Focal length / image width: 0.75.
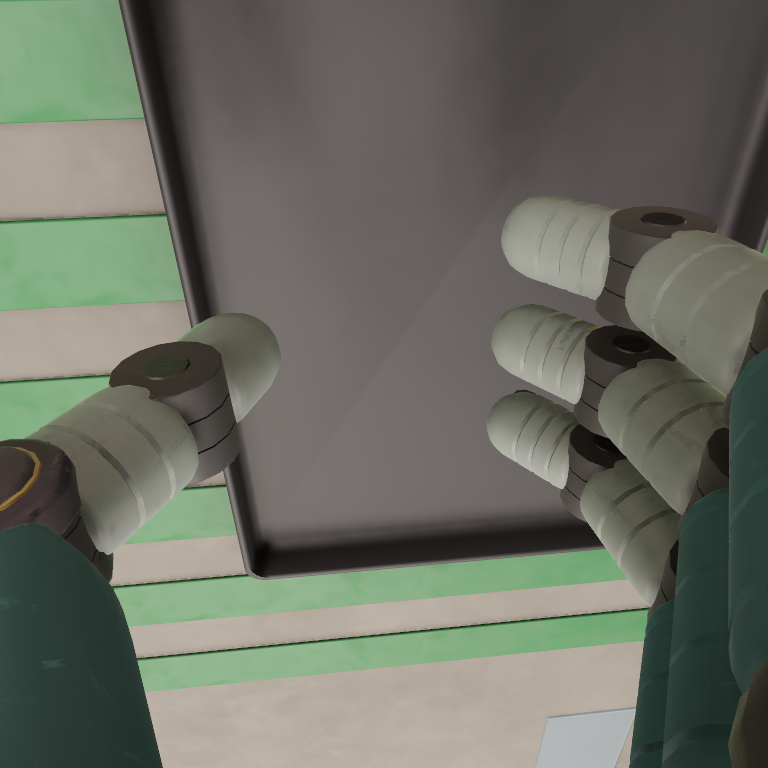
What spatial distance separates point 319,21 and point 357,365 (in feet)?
0.53

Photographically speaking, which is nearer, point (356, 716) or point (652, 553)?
point (652, 553)

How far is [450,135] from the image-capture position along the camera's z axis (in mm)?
263

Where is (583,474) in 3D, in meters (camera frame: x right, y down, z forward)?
(0.064, 0.029, 0.188)

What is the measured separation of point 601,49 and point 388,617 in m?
0.40

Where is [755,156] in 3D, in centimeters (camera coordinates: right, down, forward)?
(17.7, -10.9, 27.8)

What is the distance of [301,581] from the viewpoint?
0.42 m

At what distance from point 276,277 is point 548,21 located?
0.16m

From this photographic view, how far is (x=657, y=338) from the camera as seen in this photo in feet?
0.47

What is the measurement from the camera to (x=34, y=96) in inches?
9.47

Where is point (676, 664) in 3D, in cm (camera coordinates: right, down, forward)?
(5.0, 4.8, 10.0)

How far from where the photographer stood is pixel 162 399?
15.3 centimetres

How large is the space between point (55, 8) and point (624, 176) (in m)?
0.25

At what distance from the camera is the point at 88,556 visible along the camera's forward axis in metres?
0.13

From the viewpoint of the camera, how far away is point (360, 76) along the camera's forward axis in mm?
247

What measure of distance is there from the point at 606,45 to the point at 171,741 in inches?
23.97

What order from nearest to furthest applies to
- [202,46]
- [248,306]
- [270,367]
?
[270,367], [202,46], [248,306]

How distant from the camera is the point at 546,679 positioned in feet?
1.72

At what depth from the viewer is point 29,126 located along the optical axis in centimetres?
24.9

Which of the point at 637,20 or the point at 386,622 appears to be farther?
the point at 386,622

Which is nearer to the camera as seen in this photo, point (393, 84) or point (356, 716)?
point (393, 84)

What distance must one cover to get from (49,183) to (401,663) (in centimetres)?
42.6

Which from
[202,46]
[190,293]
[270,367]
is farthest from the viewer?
[190,293]
